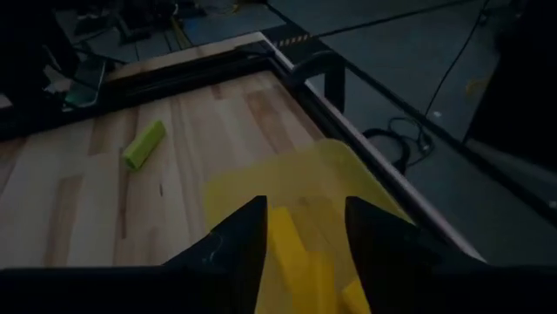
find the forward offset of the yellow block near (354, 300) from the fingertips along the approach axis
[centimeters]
5.6 centimeters.
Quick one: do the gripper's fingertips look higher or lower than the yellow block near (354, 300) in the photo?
Higher.
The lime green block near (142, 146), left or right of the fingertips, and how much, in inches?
7.1 inches left.
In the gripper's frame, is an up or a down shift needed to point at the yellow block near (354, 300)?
Down.
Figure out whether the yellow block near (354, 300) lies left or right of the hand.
Right.
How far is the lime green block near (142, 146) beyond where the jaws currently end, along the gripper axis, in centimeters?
23.0 centimeters.
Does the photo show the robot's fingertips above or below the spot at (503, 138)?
Below.
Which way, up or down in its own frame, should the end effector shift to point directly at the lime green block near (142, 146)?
Down.
